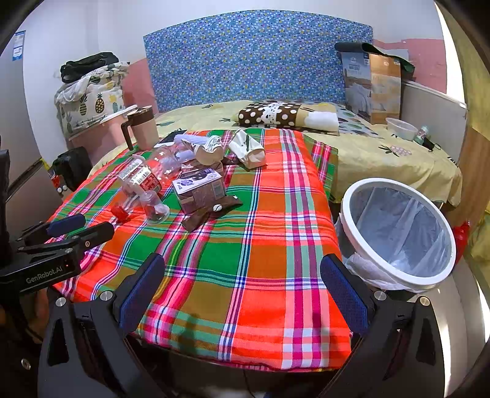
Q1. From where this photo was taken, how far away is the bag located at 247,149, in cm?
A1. about 35.2 cm

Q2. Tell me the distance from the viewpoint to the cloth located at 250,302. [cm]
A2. about 16.0 cm

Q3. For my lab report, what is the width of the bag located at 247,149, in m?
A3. about 0.048 m

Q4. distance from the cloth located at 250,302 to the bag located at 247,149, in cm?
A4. about 27.4 cm

